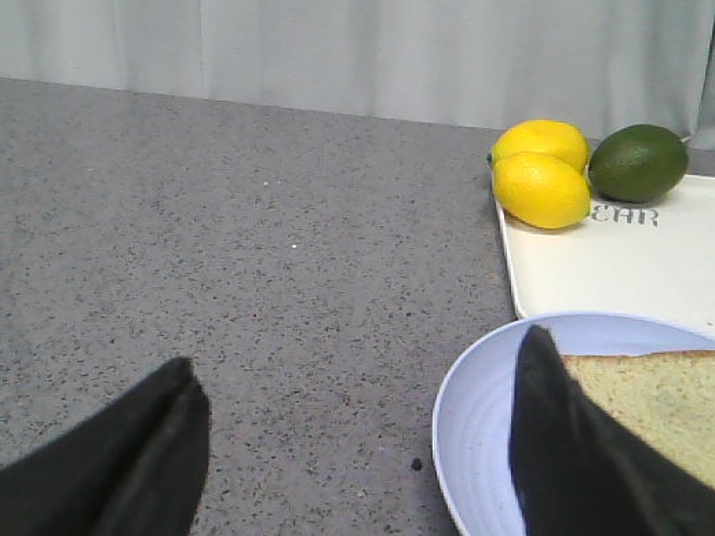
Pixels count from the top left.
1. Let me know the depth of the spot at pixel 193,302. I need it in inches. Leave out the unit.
17.4
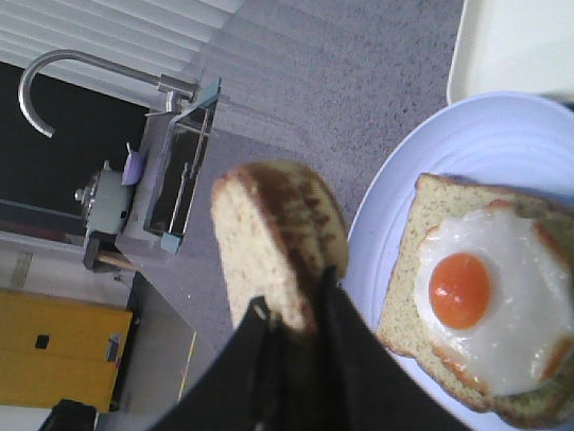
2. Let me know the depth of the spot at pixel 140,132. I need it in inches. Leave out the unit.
83.9
